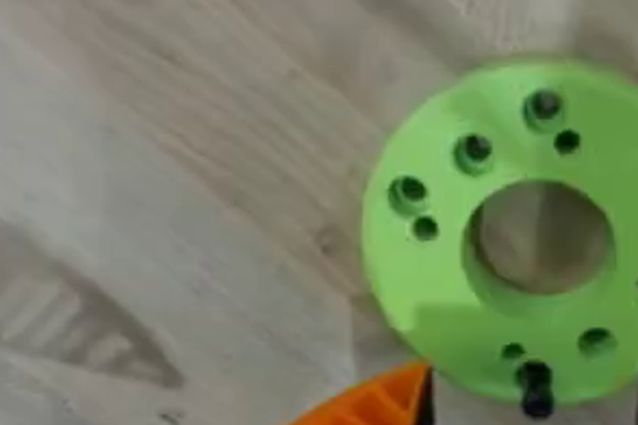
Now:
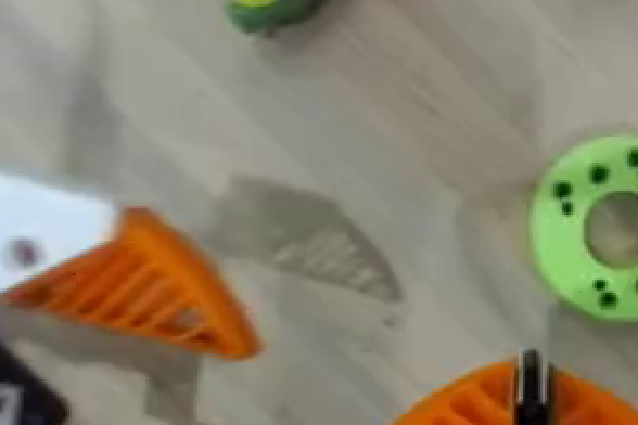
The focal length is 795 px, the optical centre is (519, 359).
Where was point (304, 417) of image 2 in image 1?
out of view
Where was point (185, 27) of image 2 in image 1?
out of view
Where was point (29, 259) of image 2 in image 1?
out of view
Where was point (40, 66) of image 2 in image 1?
out of view
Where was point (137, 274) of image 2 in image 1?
out of view
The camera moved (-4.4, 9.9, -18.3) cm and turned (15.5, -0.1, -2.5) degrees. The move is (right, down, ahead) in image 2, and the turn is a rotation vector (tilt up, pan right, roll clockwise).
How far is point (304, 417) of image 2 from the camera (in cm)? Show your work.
Same point in image 1: out of view, so can't triangulate
Depth by eye ~ 43.6 cm
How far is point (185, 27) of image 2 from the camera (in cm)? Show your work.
Same point in image 1: out of view, so can't triangulate
Depth by eye ~ 39.7 cm
